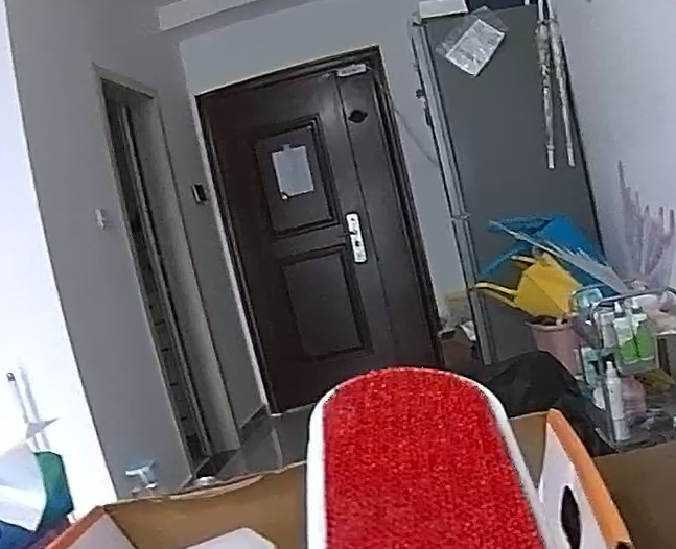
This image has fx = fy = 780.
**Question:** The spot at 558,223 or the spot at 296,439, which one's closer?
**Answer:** Should be the spot at 558,223.

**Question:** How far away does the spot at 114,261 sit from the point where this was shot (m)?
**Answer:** 3.37 m, roughly.

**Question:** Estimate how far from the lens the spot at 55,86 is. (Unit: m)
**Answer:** 3.10 m.

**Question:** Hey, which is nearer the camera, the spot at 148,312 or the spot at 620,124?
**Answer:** The spot at 620,124, by the look of it.

